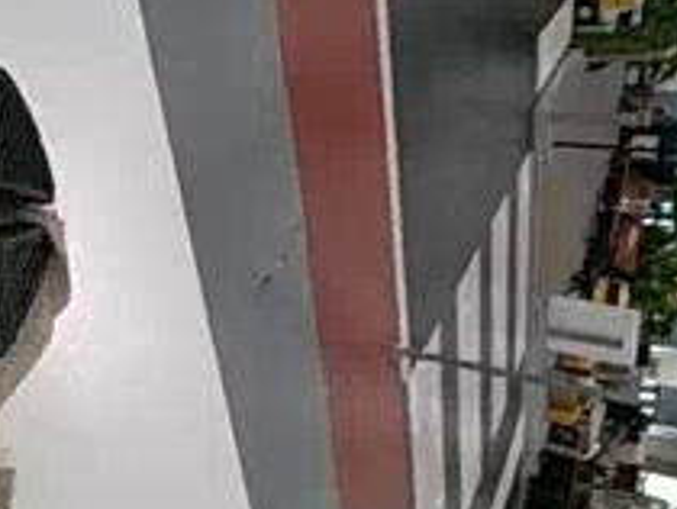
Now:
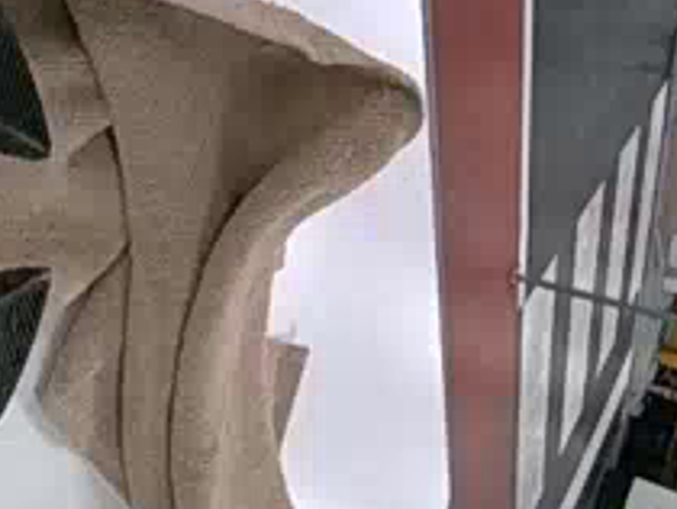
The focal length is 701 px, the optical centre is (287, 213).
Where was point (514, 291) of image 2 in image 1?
[397, 365]
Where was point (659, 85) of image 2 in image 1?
[522, 156]
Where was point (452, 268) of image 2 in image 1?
[331, 348]
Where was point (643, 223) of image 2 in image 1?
[521, 287]
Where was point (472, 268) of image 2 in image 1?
[352, 346]
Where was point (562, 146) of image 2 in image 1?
[434, 219]
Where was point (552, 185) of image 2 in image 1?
[428, 257]
